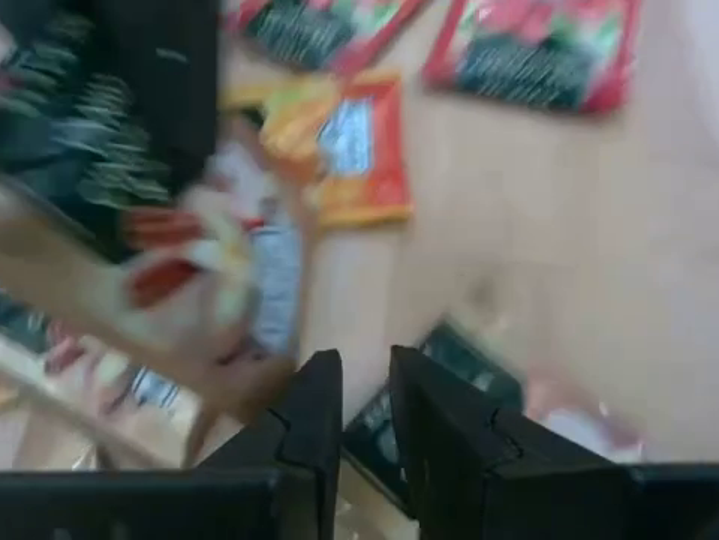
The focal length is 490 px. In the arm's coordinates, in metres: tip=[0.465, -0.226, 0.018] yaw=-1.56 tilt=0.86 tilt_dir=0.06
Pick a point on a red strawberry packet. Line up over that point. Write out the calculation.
Red strawberry packet: at (539, 53)
Where the gripper would land: (359, 383)
Gap right in the picture ≈ 0.066 m
Gap up in the picture ≈ 0.110 m
Picture right, in the arm's axes = (cos(yaw), sin(yaw)) = (cos(-1.56), sin(-1.56)) = (0.011, -1.000)
Picture up, in the arm's axes = (-sin(yaw), cos(yaw)) = (1.000, 0.011)
Move = gap right * picture right + gap up * picture up = 0.066 * (0.011, -1.000) + 0.110 * (1.000, 0.011) = (0.111, -0.065) m
New position = tip + move = (0.465, -0.226) + (0.111, -0.065) = (0.576, -0.291) m
Length of the move = sqrt(0.111^2 + (-0.065)^2) = 0.129 m
Lined up before the move (within 0.02 m)? 0.129 >= 0.02, so no
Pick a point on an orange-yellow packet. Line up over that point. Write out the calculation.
Orange-yellow packet: at (330, 117)
Where the gripper would land: (359, 383)
Gap right in the picture ≈ -0.006 m
Gap up in the picture ≈ 0.091 m
Picture right, in the arm's axes = (cos(yaw), sin(yaw)) = (cos(-1.56), sin(-1.56)) = (0.011, -1.000)
Picture up, in the arm's axes = (-sin(yaw), cos(yaw)) = (1.000, 0.011)
Move = gap right * picture right + gap up * picture up = -0.006 * (0.011, -1.000) + 0.091 * (1.000, 0.011) = (0.091, 0.007) m
New position = tip + move = (0.465, -0.226) + (0.091, 0.007) = (0.556, -0.219) m
Length of the move = sqrt(0.091^2 + 0.007^2) = 0.091 m
Lined up before the move (within 0.02 m)? 0.091 >= 0.02, so no
